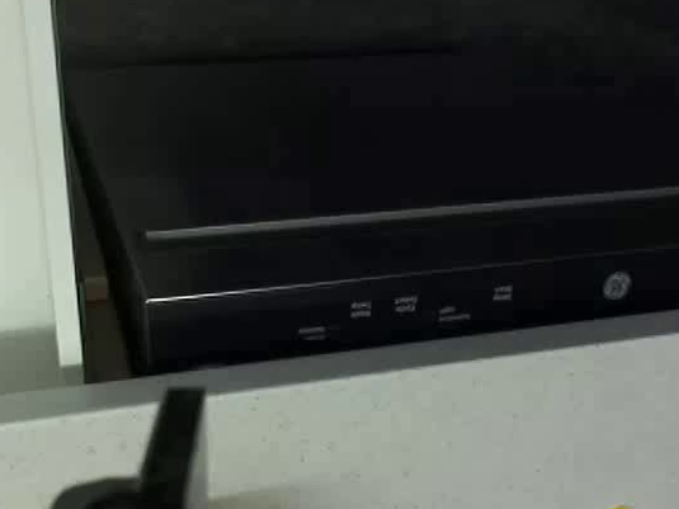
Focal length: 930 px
Depth of the surface at (83, 99) from the viewer? Round it.
1.02 m
Estimate how far from the lens the black dishwasher seen at (472, 268) is. Round it.
0.60 m
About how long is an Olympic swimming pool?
An Olympic swimming pool is 50 metres long.
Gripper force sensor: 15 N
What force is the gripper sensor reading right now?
The gripper force sensor is reading 15 N.
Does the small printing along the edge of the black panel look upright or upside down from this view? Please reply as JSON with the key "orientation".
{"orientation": "upside down"}
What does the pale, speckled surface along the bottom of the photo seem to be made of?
It seems to be made of stone or a stone-like composite.
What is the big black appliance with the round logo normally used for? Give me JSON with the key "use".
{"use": "washing dishes"}
